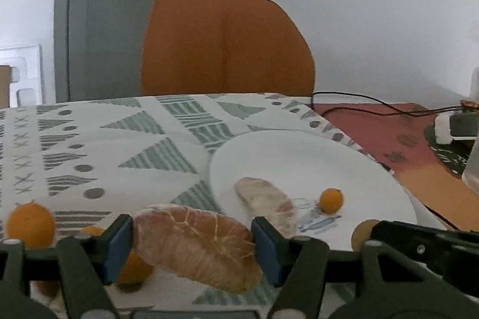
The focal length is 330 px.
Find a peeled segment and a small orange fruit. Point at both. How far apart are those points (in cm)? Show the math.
Peeled segment: pixel (205, 247), depth ≈ 12.6 cm
Small orange fruit: pixel (332, 198), depth ≈ 28.1 cm
Difference in the image plane ≈ 12.4 cm
Depth difference = 28.1 - 12.6 = 15.5 cm
Straight-line distance = √(difference in the image plane² + depth difference²) = √(12.4² + 15.5²) = 19.8 cm
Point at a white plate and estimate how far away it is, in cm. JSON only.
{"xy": [302, 164], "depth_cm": 33.7}
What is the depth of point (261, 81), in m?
0.801
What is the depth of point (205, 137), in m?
0.384
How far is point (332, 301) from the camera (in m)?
0.205
